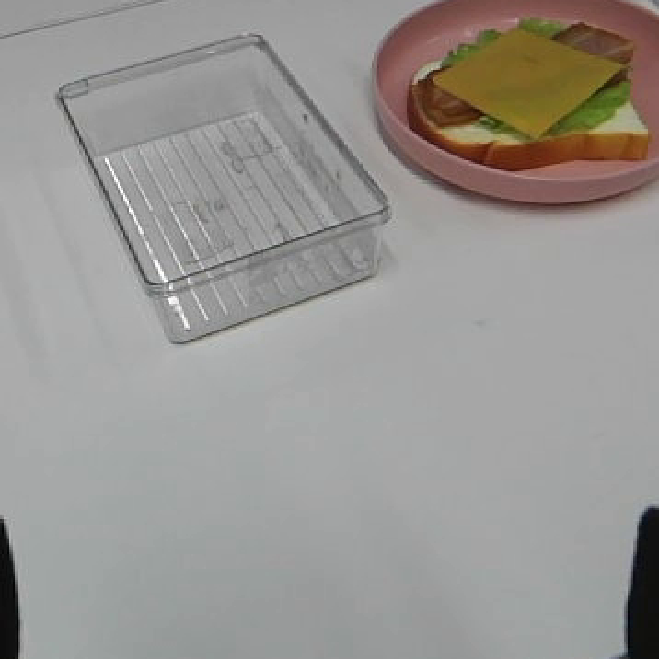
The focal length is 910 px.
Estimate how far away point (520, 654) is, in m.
0.36
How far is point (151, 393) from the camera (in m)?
0.45
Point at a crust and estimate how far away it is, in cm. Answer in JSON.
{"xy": [584, 146], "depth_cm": 54.2}
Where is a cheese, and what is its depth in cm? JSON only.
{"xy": [527, 81], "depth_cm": 55.6}
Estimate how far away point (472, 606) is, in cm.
37.3
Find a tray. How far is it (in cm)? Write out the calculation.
Location: (247, 212)
Edge pixels: (117, 225), (330, 129)
Span in the image = √((330 - 117)² + (225 - 129)²) = 234 px
True span ≈ 13.7 cm
Depth = focal length × true span / span in the image = 910 × 13.7 / 234 = 53.3 cm
